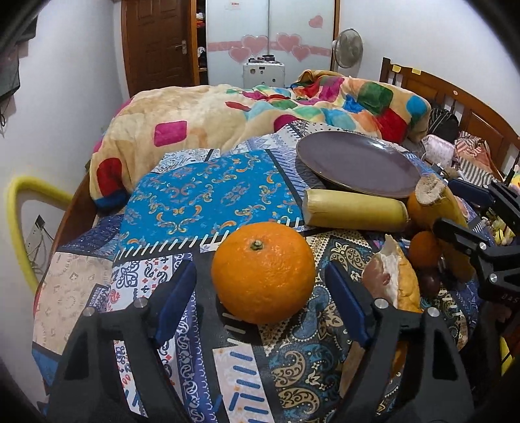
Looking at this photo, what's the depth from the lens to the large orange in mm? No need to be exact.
98 mm
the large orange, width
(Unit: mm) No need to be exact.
59 mm
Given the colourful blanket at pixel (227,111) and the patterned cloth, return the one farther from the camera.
the colourful blanket
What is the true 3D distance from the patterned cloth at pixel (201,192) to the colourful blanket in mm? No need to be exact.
376 mm
